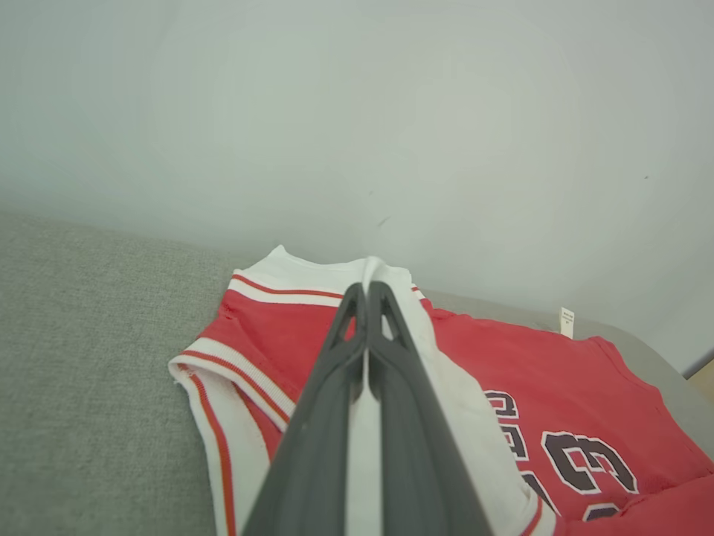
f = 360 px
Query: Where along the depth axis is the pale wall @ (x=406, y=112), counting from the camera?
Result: Approximately 0.399 m.
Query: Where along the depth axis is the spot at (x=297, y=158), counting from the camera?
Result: Approximately 0.399 m.
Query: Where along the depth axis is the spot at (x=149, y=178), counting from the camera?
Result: Approximately 0.372 m.
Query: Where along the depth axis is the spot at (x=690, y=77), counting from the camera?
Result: Approximately 0.440 m.
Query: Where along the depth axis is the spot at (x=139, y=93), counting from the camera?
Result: Approximately 0.331 m.
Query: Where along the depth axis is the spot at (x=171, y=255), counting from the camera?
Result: Approximately 0.261 m.
